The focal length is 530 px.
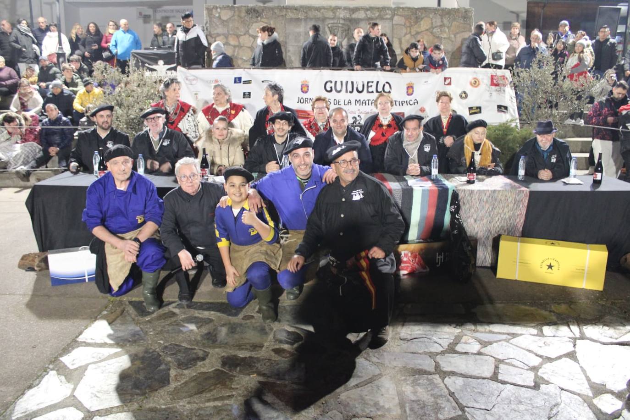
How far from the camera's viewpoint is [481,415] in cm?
322

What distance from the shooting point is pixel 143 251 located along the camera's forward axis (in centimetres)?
470

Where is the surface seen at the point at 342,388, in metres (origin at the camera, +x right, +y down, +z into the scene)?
(0.18, 1.17, 3.50)

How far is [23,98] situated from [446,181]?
30.7 ft

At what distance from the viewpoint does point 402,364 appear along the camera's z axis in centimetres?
378

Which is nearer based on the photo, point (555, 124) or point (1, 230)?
point (1, 230)

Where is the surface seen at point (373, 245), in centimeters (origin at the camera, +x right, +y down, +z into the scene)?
(50, 30, 453)

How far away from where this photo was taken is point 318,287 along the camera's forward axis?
5.20 meters

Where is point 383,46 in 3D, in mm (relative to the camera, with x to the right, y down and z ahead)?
(1335, -3193, 10406)

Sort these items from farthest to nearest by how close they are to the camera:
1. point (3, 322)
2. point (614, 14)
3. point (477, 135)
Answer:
1. point (614, 14)
2. point (477, 135)
3. point (3, 322)

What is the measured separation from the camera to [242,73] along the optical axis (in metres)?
9.46

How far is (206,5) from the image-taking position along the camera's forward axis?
1233 centimetres

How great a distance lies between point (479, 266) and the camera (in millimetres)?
5570

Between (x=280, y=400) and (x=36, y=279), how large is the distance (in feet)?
10.7

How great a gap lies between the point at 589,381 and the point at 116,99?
939cm

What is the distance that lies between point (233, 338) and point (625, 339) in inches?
119

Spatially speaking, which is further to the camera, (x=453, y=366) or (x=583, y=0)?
(x=583, y=0)

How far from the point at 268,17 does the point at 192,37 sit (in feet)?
7.81

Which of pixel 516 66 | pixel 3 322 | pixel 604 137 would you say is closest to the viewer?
pixel 3 322

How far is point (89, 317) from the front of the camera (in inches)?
178

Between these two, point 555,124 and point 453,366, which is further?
point 555,124

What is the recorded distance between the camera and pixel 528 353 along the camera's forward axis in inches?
154

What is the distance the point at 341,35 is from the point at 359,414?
10616mm
